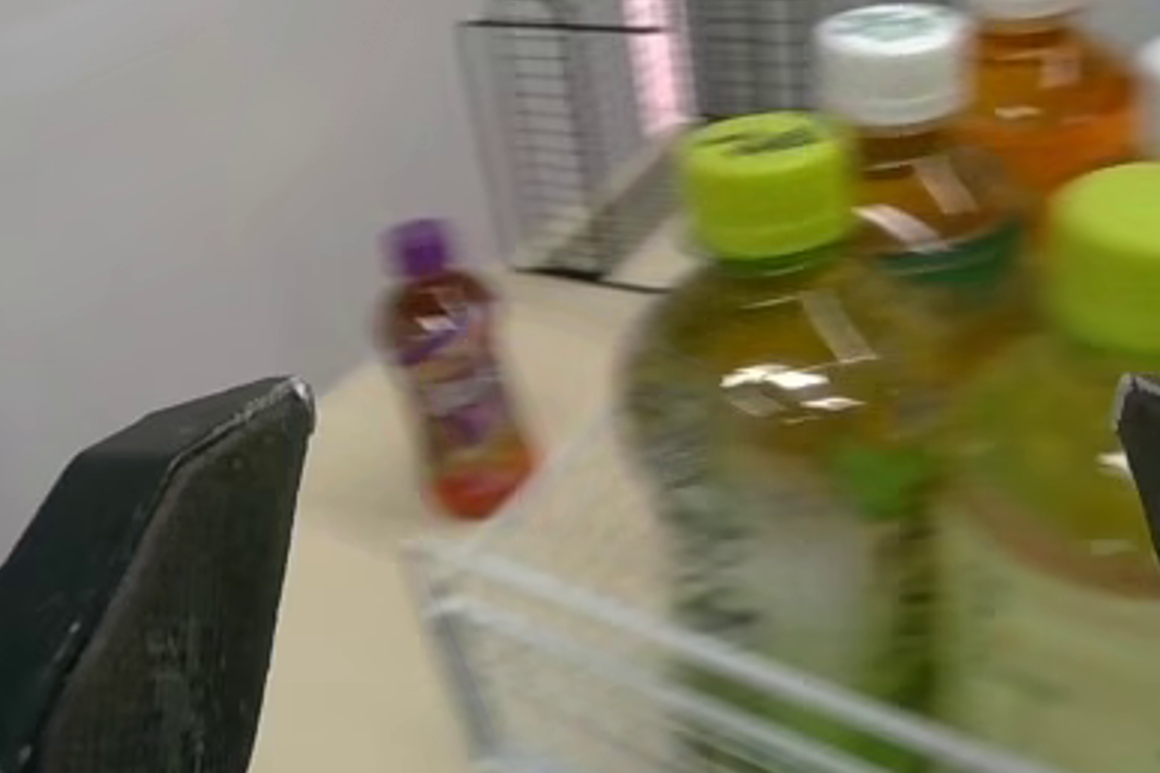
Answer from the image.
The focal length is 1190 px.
- narrower than 1cm, the lime cap seen at x=768, y=178?
A: Yes B: No
- B
- how wide would u say the white bottle cap seen at x=894, y=61 is
A: 3.0cm B: 0.9cm C: 1.7cm D: 5.4cm
- A
- So how far is the orange bottle seen at x=1053, y=88 from the lime cap seen at x=768, y=178?
A: 6.9cm B: 12.3cm
- B
- i need the depth for the white bottle cap seen at x=894, y=61
A: 23.7cm B: 13.2cm
- A
- The lime cap seen at x=768, y=178 and the orange bottle seen at x=1053, y=88: which of them is farther from the lens?
A: the lime cap B: the orange bottle
- B
